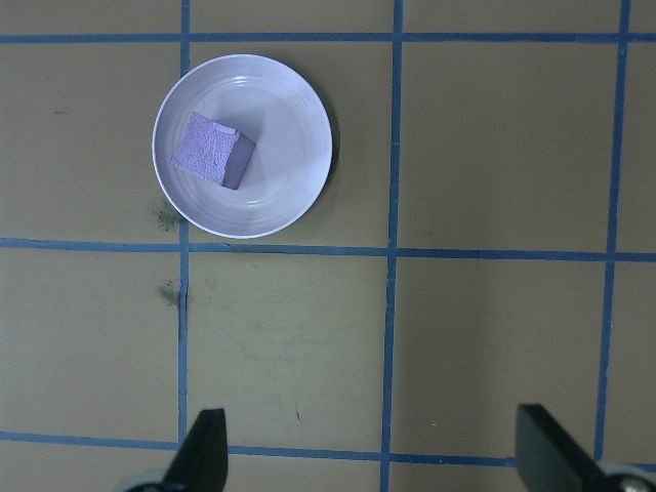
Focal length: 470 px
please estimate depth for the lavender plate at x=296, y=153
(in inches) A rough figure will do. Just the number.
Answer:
21
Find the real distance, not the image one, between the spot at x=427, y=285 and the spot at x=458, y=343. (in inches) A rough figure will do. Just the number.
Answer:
3
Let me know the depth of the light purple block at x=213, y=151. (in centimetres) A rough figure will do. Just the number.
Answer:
48
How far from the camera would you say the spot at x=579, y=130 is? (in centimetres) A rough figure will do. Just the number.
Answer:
52
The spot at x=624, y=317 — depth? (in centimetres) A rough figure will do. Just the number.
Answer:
52
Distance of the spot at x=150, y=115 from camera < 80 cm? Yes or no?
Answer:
Yes
